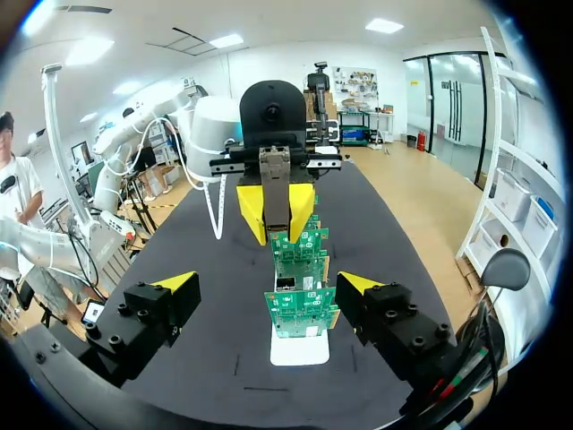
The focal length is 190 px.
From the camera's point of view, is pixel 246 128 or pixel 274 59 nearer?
pixel 246 128

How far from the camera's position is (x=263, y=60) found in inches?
121.93

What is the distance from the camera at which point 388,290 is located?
6.8 cm

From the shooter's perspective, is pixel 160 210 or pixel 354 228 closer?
pixel 354 228

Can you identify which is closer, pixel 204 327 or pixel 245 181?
pixel 245 181

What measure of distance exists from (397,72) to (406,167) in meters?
2.761

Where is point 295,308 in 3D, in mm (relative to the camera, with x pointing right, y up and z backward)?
(18, -89, -153)

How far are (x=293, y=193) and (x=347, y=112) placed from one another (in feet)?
13.777

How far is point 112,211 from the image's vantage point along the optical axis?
567 millimetres

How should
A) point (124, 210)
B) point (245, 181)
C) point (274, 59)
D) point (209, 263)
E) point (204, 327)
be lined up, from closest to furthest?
point (245, 181), point (204, 327), point (209, 263), point (124, 210), point (274, 59)

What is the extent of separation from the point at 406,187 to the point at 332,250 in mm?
2194

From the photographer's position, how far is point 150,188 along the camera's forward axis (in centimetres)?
261.8

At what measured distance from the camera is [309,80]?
1.975 m

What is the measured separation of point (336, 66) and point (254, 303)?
14.661 feet

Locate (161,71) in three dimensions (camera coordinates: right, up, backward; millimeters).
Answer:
(-2735, 3341, -3021)

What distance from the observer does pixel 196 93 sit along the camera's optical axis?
11.394ft

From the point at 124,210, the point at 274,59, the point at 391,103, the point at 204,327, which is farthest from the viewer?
the point at 391,103

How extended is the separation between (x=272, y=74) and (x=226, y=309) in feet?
13.959

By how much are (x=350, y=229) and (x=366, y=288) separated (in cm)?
35.2

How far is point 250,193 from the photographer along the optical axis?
0.416 ft

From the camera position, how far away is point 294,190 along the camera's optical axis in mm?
126

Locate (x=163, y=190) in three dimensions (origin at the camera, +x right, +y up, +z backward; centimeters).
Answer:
(-189.0, 32.2, -280.6)

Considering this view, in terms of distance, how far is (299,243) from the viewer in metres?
0.210
